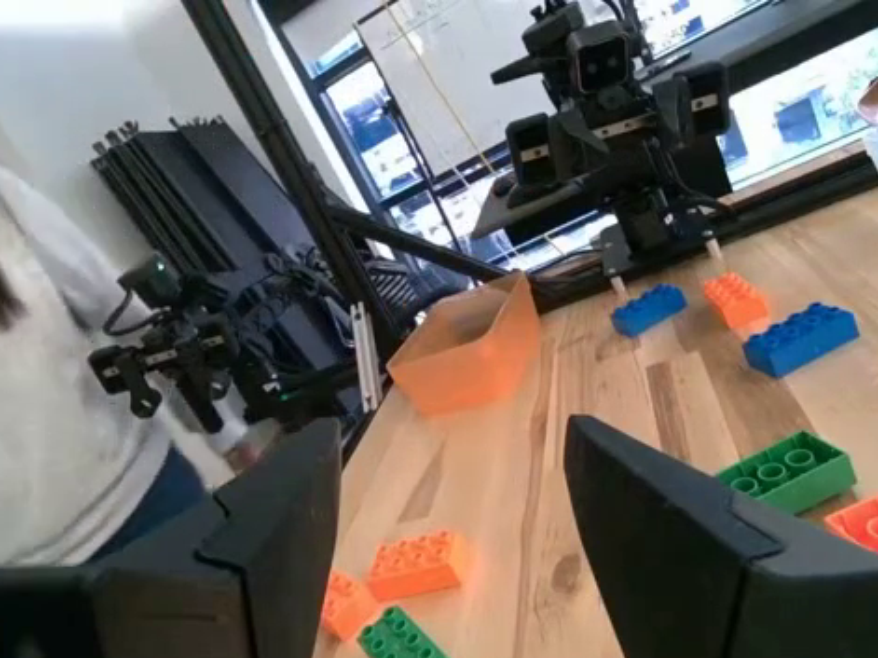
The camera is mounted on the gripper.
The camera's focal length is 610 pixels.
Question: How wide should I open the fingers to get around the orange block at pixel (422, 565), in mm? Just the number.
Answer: 35

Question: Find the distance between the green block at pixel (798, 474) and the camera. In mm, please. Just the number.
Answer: 310

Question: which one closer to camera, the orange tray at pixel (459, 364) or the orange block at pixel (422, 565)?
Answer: orange block

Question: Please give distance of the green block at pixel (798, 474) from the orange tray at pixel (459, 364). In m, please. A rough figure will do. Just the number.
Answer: 0.33

